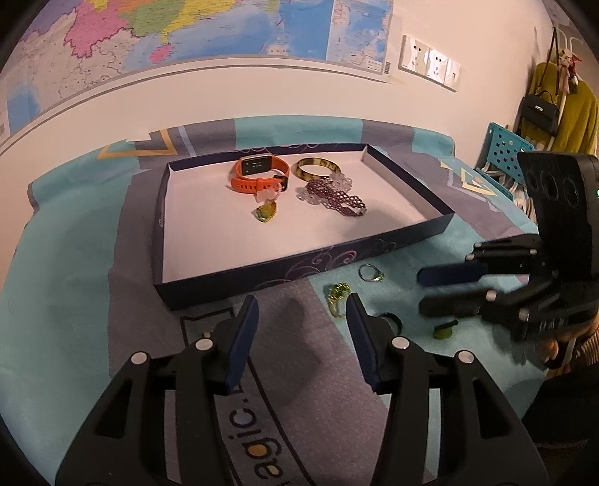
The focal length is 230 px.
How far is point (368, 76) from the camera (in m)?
0.36
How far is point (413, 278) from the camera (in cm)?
19.0
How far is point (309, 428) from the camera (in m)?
0.10
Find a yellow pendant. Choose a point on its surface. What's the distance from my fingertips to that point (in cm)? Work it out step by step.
Where the fingertips would meet: pixel (300, 301), depth ≈ 13.1 cm
Yellow pendant: pixel (265, 213), depth ≈ 21.6 cm
Ahead = object depth − fingertip depth = 21.6 − 13.1 = 8.5 cm
Right of the fingertips ≈ -3.4 cm
Down from the fingertips ≈ -6.1 cm
Straight-line distance = √(ahead² + right² + down²) = √(8.5² + (-3.4)² + (-6.1)²) = 11.0 cm
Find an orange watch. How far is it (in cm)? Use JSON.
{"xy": [252, 164], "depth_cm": 27.1}
